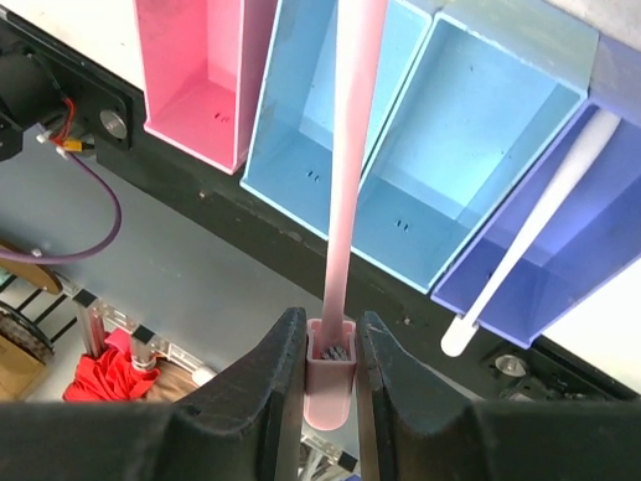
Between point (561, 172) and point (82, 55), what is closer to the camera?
point (561, 172)

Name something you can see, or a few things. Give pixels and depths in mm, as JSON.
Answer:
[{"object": "bins", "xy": [466, 122], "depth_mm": 313}, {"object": "pink toothbrush", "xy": [352, 146], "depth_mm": 95}]

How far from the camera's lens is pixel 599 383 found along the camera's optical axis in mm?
426

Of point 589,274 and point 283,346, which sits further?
point 589,274

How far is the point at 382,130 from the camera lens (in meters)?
0.266

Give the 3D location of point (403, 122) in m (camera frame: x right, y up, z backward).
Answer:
(0.056, 0.080, -0.330)

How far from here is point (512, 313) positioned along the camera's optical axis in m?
0.333

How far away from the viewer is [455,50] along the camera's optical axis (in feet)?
0.942

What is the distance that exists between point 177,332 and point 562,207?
641mm

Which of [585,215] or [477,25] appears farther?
[585,215]

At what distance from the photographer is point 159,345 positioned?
0.865 metres

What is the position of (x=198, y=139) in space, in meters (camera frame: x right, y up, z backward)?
(-0.086, 0.072, -0.354)

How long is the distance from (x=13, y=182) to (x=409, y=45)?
627 mm

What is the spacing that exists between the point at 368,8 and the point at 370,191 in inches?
11.38

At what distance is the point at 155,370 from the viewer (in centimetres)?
95.6

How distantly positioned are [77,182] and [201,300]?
215 mm

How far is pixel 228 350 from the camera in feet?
2.463

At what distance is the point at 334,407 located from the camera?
0.445 ft
